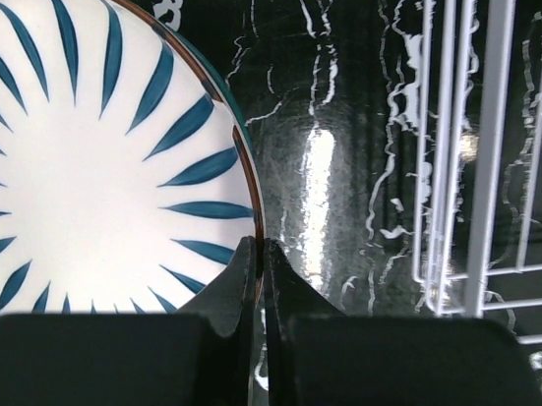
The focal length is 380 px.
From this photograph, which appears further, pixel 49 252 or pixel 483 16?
pixel 483 16

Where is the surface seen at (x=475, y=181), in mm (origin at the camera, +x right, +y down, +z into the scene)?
(141, -15, 262)

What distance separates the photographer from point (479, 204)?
10.54 inches

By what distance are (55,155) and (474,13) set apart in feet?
0.803

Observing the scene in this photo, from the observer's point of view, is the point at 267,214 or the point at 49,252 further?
the point at 267,214

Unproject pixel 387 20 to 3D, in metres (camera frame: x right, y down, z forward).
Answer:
(0.070, -0.111, 0.228)

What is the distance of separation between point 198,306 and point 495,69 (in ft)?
0.815

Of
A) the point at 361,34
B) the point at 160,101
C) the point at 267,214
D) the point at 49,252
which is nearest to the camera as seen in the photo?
the point at 160,101

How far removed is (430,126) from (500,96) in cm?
4.8

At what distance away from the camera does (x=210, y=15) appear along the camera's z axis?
222mm

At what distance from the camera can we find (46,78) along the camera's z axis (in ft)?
0.467

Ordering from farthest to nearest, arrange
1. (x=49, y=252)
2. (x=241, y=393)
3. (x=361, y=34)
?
(x=361, y=34) → (x=49, y=252) → (x=241, y=393)

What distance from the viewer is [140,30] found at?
0.137 m

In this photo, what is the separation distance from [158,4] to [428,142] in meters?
0.188

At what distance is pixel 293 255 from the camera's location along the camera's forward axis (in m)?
0.270

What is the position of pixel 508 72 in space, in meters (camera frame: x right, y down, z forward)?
(0.151, -0.084, 0.242)

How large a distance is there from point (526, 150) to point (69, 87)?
27.5cm

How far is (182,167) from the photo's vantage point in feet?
0.483

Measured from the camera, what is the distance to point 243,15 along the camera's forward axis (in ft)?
0.731

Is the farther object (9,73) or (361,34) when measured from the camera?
(361,34)

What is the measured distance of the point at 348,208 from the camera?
263mm

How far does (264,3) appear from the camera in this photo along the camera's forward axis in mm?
222

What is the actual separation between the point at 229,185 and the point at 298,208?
0.393 feet
